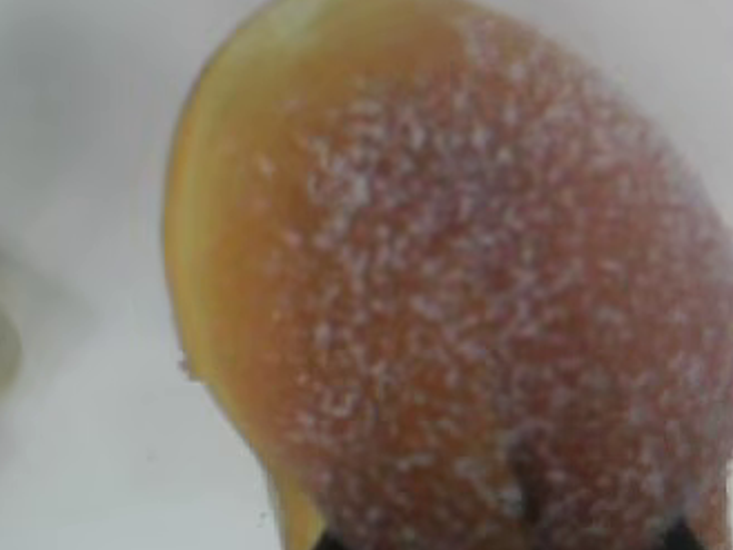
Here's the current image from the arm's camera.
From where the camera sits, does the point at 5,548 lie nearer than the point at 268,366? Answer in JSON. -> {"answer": false}
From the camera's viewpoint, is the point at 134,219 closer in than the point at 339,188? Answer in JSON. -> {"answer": false}
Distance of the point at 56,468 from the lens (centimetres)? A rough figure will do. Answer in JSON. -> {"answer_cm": 20}
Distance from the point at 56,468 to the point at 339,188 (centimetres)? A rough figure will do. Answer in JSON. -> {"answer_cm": 12}
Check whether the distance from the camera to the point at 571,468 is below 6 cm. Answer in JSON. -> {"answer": false}
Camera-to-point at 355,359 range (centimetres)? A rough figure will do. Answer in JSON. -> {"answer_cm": 9}
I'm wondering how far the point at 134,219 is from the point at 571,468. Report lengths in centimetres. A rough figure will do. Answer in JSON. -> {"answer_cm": 10}
